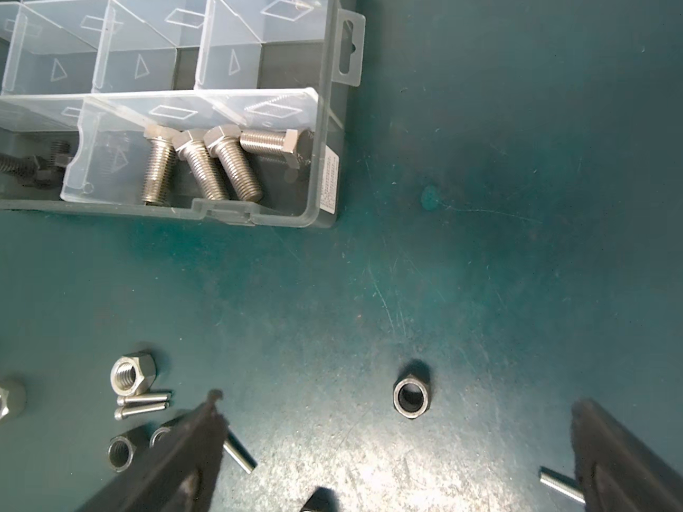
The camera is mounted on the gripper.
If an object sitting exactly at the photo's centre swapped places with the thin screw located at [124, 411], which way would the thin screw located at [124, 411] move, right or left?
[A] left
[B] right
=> B
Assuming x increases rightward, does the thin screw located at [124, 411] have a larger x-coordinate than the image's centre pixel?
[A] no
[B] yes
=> A
